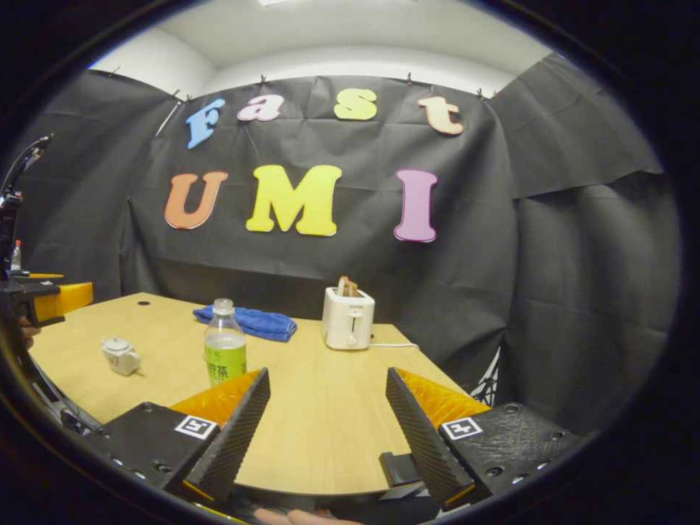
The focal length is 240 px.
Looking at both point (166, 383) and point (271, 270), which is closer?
point (166, 383)

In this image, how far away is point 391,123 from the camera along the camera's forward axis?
2.805 ft

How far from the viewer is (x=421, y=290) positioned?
2.700 feet

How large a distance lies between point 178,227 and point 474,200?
49.27 inches

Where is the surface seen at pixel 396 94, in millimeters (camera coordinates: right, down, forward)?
(254, -953, 865)

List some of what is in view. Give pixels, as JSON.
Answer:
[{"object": "water bottle", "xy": [224, 351]}]

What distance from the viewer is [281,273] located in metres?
0.825

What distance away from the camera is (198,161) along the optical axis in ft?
2.817

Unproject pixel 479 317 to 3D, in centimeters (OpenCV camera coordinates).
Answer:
(49.5, 23.1, 77.1)

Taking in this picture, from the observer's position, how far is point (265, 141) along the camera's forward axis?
33.85 inches

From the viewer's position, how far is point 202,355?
43.4cm

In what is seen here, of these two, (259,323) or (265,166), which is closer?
(259,323)

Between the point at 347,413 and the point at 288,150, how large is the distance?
101.2 cm

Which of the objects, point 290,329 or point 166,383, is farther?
point 290,329

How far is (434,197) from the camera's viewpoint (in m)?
0.802

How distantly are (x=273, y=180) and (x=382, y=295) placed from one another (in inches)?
25.95

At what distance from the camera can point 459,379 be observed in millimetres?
776

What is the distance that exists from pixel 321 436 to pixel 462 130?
1.246 metres
